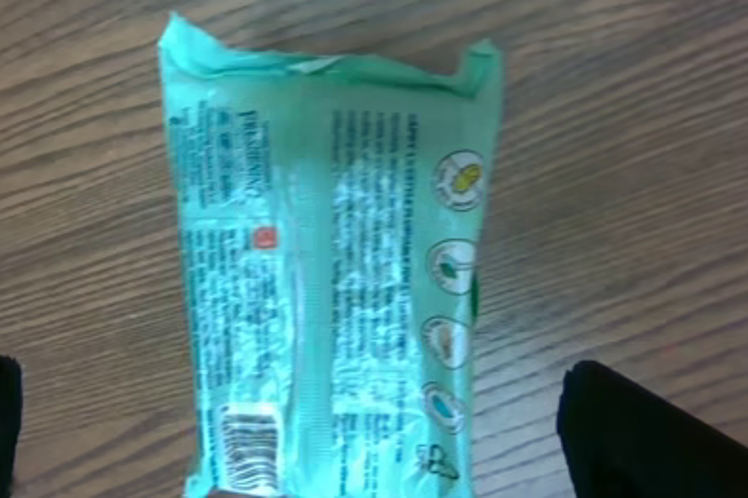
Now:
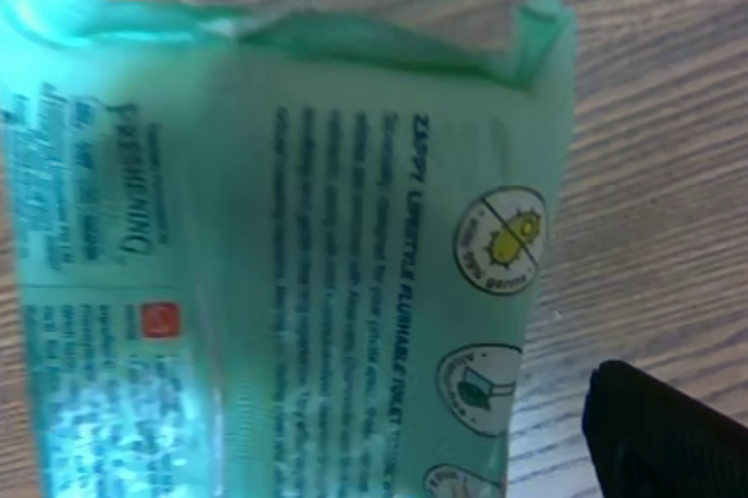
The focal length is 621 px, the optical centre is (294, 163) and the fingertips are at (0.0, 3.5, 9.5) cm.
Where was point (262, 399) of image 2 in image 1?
[325, 284]
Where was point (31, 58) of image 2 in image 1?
[190, 86]
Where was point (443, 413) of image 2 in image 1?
[432, 284]
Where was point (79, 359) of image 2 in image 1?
[217, 262]
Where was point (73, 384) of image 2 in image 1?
[213, 278]
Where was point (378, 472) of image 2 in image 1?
[396, 326]
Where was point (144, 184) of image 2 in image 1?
[258, 156]
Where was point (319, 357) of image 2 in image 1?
[359, 255]
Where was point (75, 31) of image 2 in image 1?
[214, 70]
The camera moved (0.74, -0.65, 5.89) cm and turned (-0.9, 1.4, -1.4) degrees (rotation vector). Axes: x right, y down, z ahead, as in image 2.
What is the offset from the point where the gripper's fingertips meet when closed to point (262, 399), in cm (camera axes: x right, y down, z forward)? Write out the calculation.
In image 1: (325, 284)
Lens distortion: small
Without the rotation = (325, 284) rotated by (0.9, -1.4, 1.4) degrees = (307, 274)
Disparity in y = 274 − 399 = -125 px
Pixels from centre = 274 − 163 = 111 px
Depth = (focal length × move down − pixels from centre × move ahead) / disparity = (621 × (-0.65) − 111 × 5.89) / (-125) = (-403.65 − 653.79) / (-125) = -1057.44 / (-125) = 8.5 cm
Right of the camera = (x − centre x) × depth / focal length = (262 − 294) × 8.5 / 621 = -0.4 cm
Down from the camera = (y − centre y) × depth / focal length = (399 − 163) × 8.5 / 621 = 3.2 cm
Offset = (right, down, depth) − fingertips = (-0.4, 3.2, 8.5) − (0.0, 3.5, 9.5) = (-0.4, -0.3, -1.0) cm
Would the fingertips close on that exact spot? yes
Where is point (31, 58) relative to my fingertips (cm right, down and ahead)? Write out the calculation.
In image 1: (190, 86)
Lens distortion: small
Without the rotation = (190, 86) rotated by (0.9, -1.4, 1.4) degrees = (176, 73)
Disparity in x = 176 − 31 = 145 px
Pixels from centre = 176 − 294 = -118 px
Depth = (focal length × move right − pixels from centre × move ahead) / disparity = (621 × 0.74 − (-118) × 5.89) / 145 = (459.54 − (-695.02)) / 145 = 1154.56 / 145 = 8.0 cm
Right of the camera = (x − centre x) × depth / focal length = (31 − 294) × 8.0 / 621 = -3.4 cm
Down from the camera = (y − centre y) × depth / focal length = (58 − 163) × 8.0 / 621 = -1.4 cm
Offset = (right, down, depth) − fingertips = (-3.4, -1.4, 8.0) − (0.0, 3.5, 9.5) = (-3.4, -4.9, -1.5) cm
Would the fingertips close on that exact spot? no
